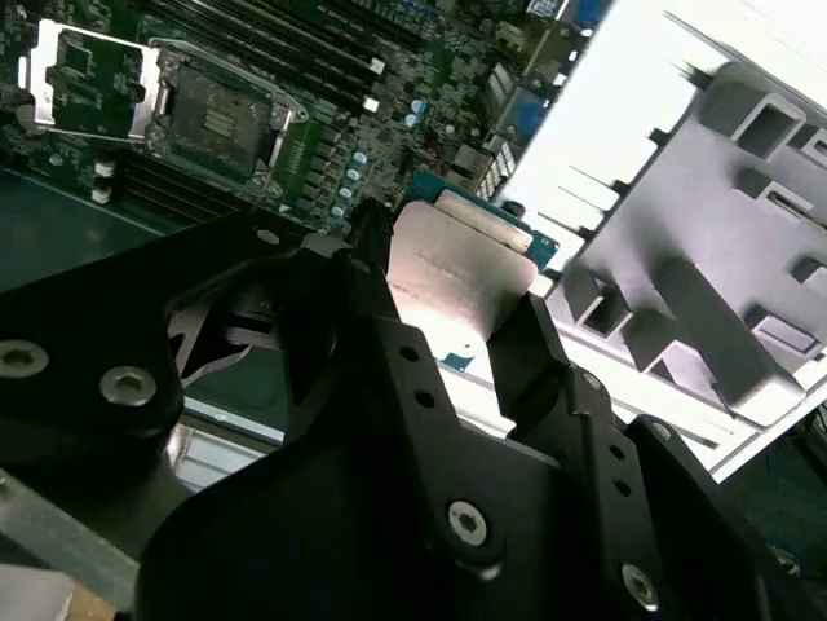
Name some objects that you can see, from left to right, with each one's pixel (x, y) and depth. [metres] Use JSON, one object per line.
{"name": "green computer motherboard", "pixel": [167, 115], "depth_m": 0.328}
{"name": "gray plastic tray", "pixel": [708, 277], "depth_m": 0.381}

